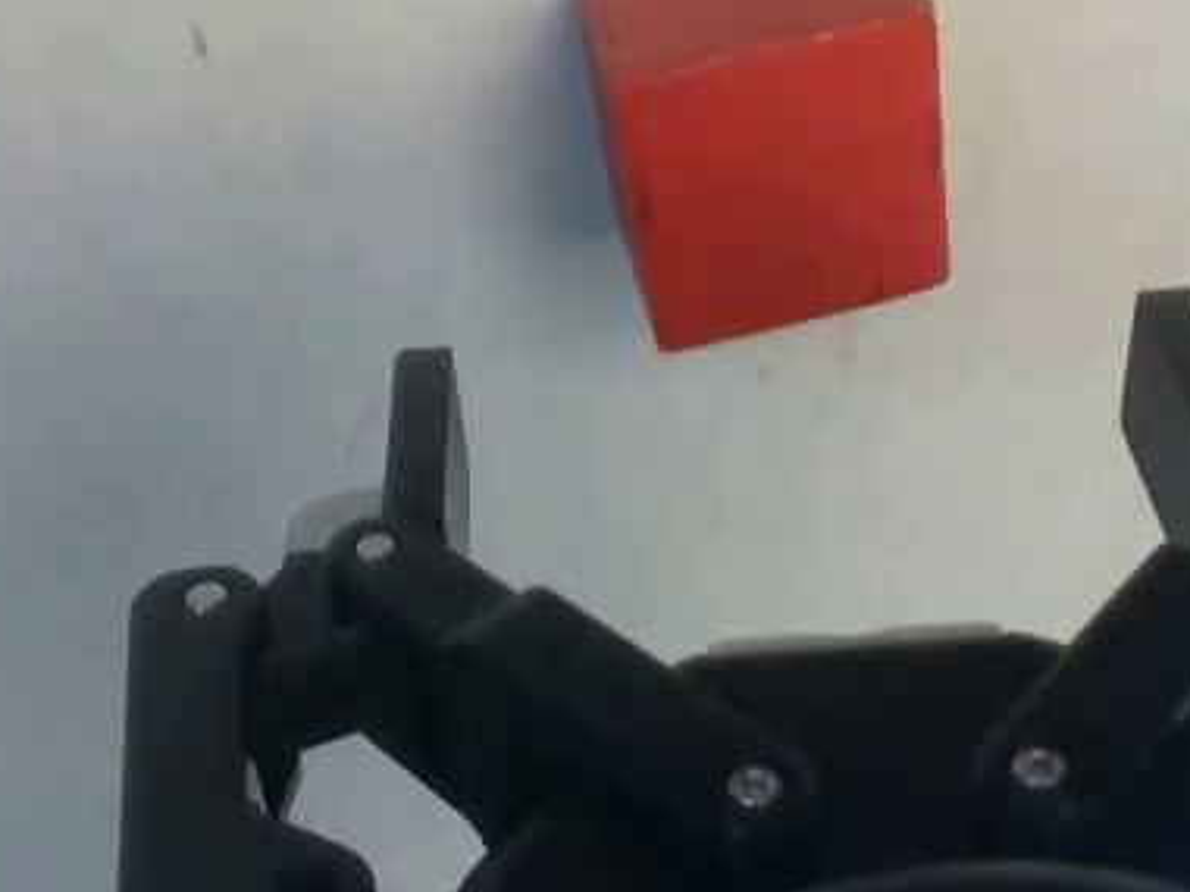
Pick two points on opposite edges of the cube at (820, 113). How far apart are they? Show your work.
Real size ≈ 5.1 cm
Endpoints: (608, 163), (941, 85)
Size in the image = √((941 - 608)² + (163 - 85)²) = 342 px
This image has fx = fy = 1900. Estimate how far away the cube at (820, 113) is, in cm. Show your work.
Depth = focal length × real size / size in the image = 1900 × 5.1 / 342 = 28.3 cm
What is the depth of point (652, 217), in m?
0.296
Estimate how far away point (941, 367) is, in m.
0.379
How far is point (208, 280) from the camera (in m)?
0.349
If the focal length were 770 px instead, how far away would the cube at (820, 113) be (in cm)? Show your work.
Depth = focal length × real size / size in the image = 770 × 5.1 / 342 = 11.5 cm
